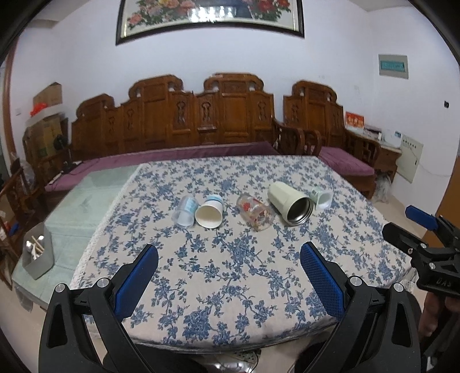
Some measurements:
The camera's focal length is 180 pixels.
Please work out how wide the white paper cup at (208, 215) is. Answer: Around 7.0 centimeters, I'd say.
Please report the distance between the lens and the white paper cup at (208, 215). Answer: That's 44.9 centimeters.
